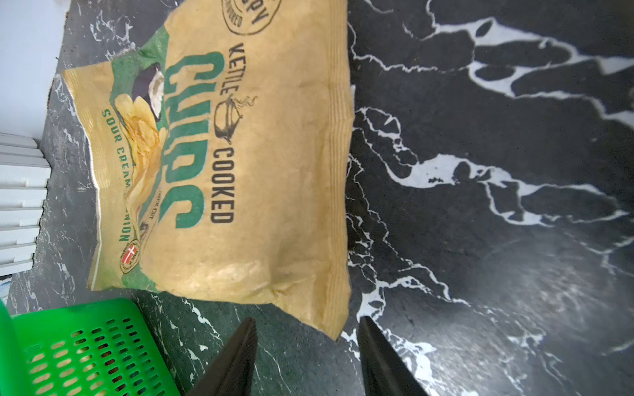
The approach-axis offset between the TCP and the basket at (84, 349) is 0.048 metres.
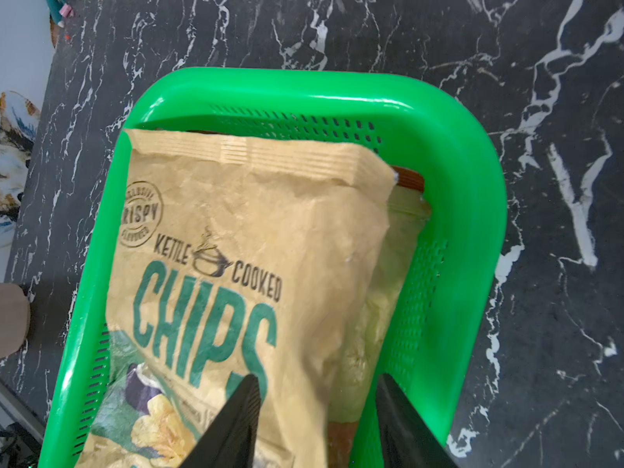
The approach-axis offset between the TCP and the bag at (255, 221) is 0.072 metres.
